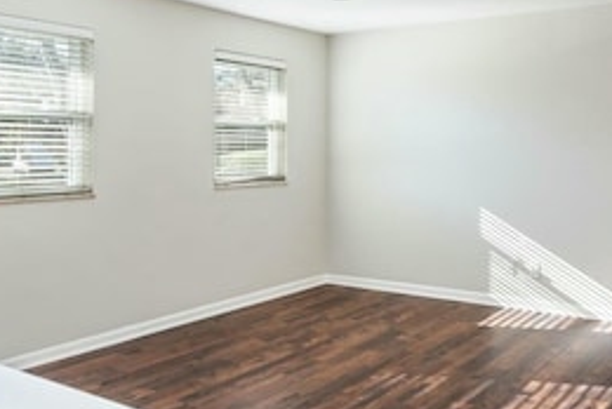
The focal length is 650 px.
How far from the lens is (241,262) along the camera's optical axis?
532cm

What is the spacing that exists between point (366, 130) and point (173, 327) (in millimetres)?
2413

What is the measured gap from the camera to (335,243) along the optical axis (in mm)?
6163

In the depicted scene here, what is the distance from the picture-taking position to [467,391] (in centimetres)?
350

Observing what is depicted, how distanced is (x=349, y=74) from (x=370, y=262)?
1.73 metres

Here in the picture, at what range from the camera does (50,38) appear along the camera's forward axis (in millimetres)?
3948

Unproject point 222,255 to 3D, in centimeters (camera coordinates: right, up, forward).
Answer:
(-63, -37, 514)

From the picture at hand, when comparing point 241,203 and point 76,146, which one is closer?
point 76,146

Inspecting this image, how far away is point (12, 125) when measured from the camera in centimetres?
380

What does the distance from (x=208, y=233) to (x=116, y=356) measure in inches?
47.1

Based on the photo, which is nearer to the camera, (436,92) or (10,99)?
(10,99)

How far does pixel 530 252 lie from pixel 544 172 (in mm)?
636

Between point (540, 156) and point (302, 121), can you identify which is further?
point (302, 121)

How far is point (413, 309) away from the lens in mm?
5230

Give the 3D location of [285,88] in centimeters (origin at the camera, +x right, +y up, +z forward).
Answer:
(-16, 104, 567)

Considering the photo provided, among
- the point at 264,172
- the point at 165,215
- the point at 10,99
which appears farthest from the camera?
the point at 264,172

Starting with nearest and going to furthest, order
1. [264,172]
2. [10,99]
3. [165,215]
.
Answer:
[10,99]
[165,215]
[264,172]

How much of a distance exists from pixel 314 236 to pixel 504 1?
2689mm

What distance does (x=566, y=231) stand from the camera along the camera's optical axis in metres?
4.89

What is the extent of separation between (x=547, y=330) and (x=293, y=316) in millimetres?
1843

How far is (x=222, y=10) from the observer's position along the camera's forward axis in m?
4.94

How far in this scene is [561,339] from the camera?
4.36m

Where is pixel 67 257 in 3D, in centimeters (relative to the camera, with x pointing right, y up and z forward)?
(-142, -30, 409)
